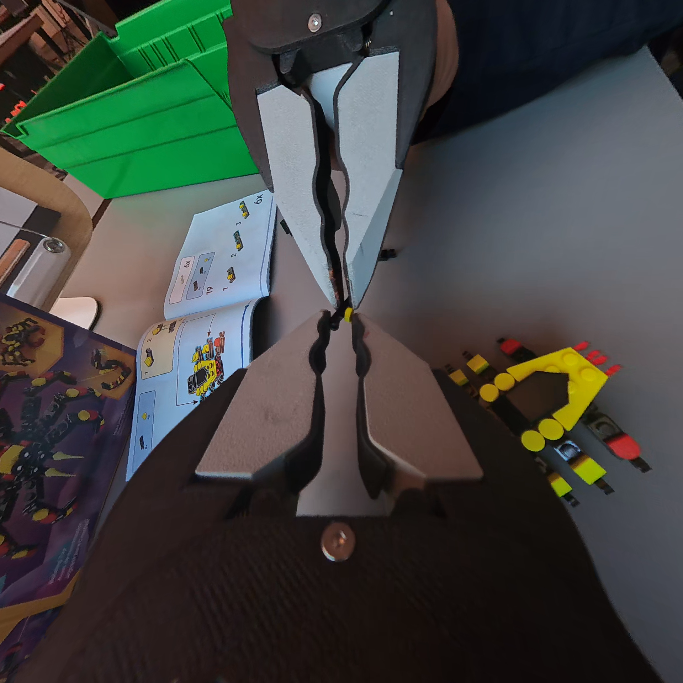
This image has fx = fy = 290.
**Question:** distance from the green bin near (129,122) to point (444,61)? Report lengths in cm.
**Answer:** Around 29.1 centimetres, point to point.

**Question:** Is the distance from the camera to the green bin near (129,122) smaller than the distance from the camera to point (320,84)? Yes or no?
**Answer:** no

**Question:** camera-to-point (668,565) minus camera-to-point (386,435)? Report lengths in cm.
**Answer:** By about 3.3 centimetres.

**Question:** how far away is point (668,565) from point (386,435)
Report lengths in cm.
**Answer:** 13.0 centimetres or so.

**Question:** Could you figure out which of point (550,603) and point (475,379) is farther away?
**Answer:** Point (475,379) sits farther back.

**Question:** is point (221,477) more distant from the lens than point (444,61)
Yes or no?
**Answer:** no

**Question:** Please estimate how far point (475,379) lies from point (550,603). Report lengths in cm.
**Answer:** Straight line: 12.0 centimetres.

